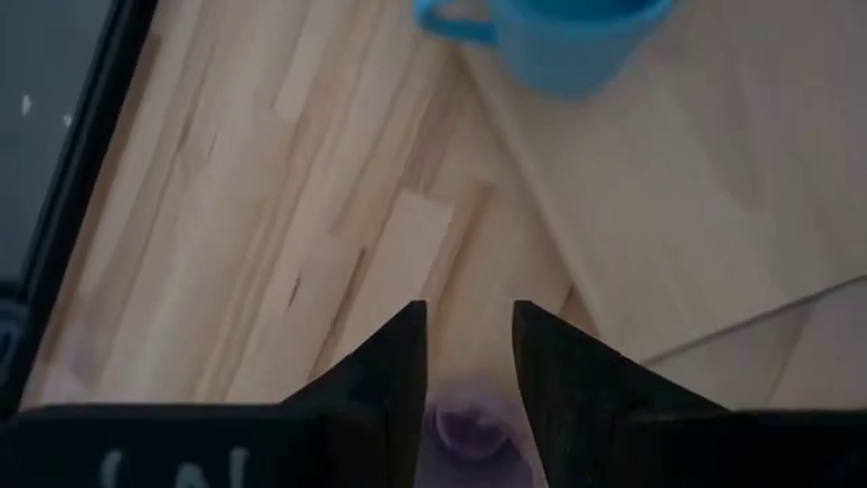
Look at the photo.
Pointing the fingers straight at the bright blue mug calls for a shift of four centimetres to the right and seven centimetres up.
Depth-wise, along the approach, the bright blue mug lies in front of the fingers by nine centimetres.
